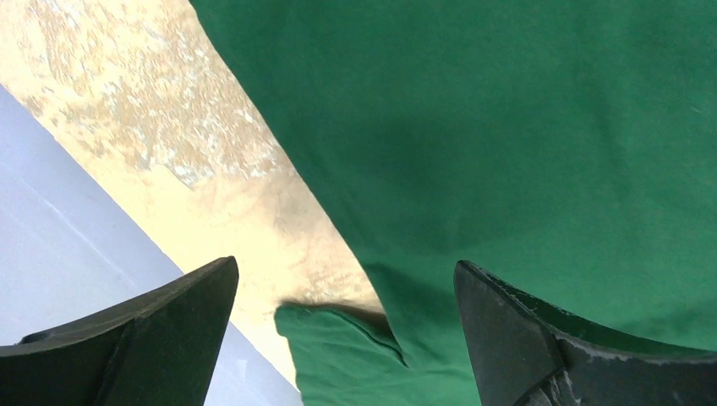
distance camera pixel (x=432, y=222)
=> Looks like 0.154 m.
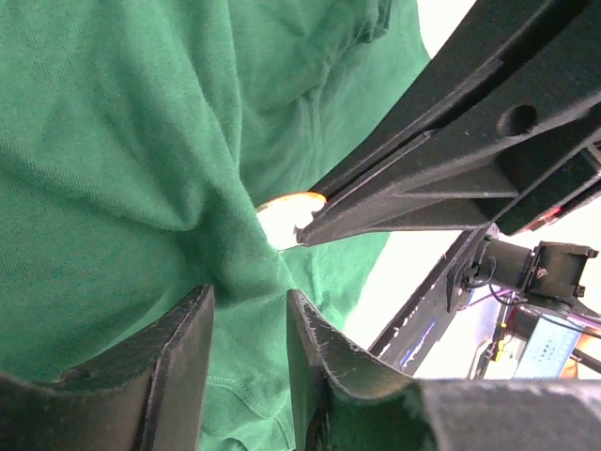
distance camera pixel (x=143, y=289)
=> Looks like 0.142 m.
